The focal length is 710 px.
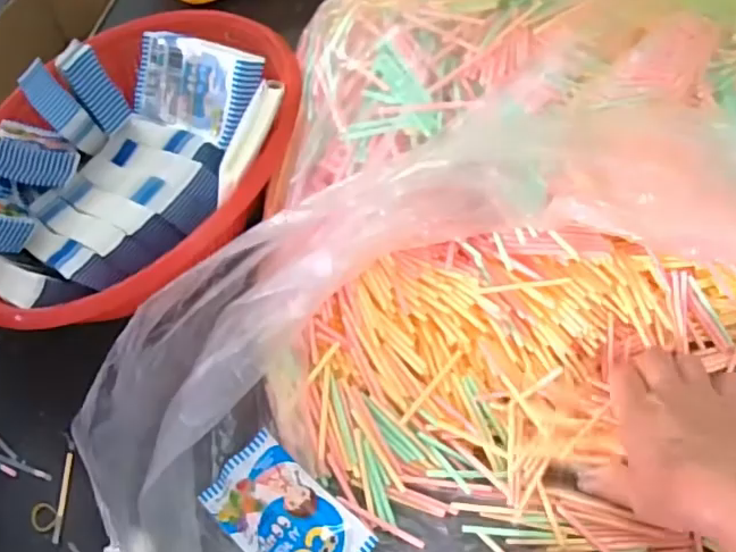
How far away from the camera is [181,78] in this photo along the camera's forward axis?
50.6 cm

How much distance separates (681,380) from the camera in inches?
14.56

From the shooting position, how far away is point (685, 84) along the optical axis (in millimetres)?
418

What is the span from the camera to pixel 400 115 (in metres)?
0.423

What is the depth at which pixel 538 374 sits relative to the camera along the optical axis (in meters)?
0.427

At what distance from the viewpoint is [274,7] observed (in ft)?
2.296

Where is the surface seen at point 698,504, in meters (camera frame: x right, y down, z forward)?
(0.157, 0.107, 0.297)

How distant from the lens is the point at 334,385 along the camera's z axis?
439mm

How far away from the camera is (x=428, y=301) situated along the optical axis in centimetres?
43.7

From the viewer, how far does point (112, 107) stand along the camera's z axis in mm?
507

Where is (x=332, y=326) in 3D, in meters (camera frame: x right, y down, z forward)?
(-0.023, 0.032, 0.447)
